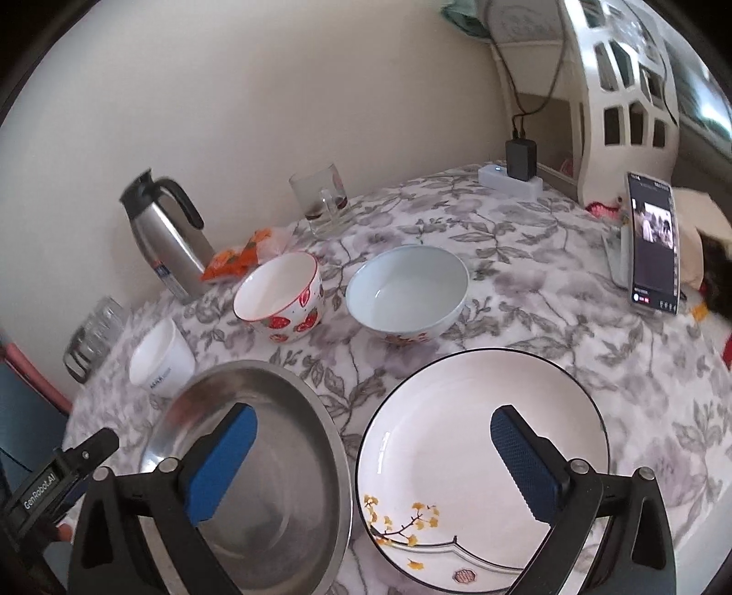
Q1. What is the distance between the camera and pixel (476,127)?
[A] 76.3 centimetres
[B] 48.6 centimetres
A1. [B] 48.6 centimetres

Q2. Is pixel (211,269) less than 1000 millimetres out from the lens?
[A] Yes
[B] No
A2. [A] Yes

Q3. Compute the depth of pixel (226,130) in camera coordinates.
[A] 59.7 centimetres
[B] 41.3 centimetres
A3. [B] 41.3 centimetres

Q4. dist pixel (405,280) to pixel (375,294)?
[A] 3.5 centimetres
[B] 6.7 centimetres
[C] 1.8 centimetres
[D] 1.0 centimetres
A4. [A] 3.5 centimetres

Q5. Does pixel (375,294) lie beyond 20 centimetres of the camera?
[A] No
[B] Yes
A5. [B] Yes

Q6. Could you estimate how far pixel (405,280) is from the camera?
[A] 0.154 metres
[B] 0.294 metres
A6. [B] 0.294 metres

